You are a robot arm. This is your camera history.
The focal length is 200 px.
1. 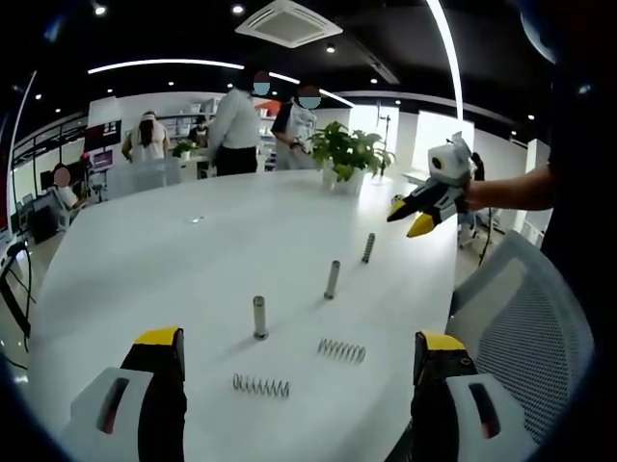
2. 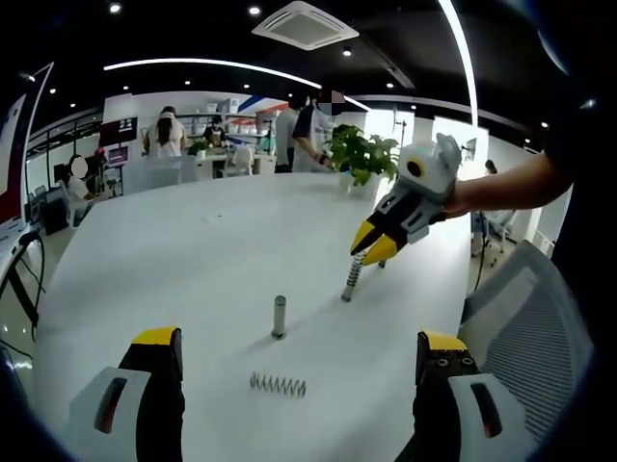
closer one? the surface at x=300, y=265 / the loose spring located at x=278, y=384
the loose spring located at x=278, y=384
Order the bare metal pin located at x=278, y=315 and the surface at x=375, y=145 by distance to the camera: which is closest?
the bare metal pin located at x=278, y=315
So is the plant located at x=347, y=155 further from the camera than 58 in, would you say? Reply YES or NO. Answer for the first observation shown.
NO
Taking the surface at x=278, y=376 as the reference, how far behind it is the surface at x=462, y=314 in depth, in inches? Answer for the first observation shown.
around 3.8 in
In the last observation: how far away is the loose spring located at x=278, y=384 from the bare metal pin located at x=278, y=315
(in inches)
around 2.9 in
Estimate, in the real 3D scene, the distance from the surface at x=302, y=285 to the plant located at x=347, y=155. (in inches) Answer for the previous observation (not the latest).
around 26.6 in
